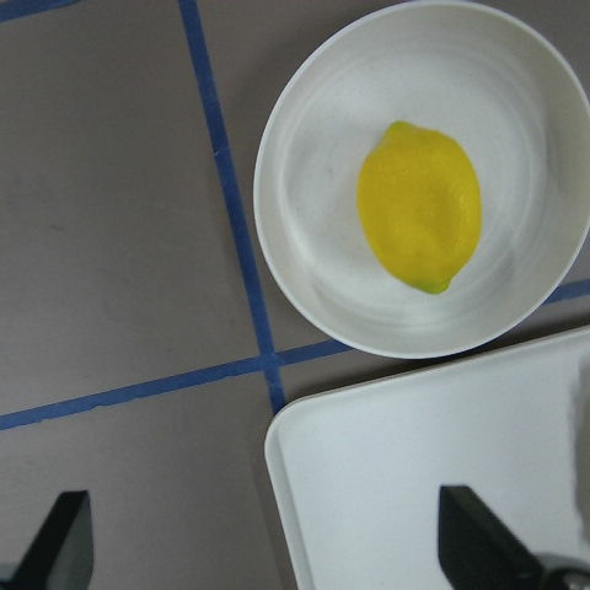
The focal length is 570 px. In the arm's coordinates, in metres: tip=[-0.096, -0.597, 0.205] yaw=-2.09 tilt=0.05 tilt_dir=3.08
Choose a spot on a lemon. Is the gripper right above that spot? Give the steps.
Lemon: pixel (419, 193)
Where the gripper would land: (231, 335)
Error right in the image ≈ 0.095 m
Error up in the image ≈ 0.086 m
Image right, in the arm's axes = (cos(yaw), sin(yaw)) = (cos(-2.09), sin(-2.09)) = (-0.496, -0.868)
Image up, in the arm's axes = (-sin(yaw), cos(yaw)) = (0.868, -0.496)
Move = error right * image right + error up * image up = 0.095 * (-0.496, -0.868) + 0.086 * (0.868, -0.496) = (0.028, -0.125) m
Goal = tip + move = (-0.096, -0.597) + (0.028, -0.125) = (-0.068, -0.722) m
Distance to move = sqrt(0.028^2 + (-0.125)^2) = 0.128 m
Lined up (within 0.02 m)? 0.128 >= 0.02, so no
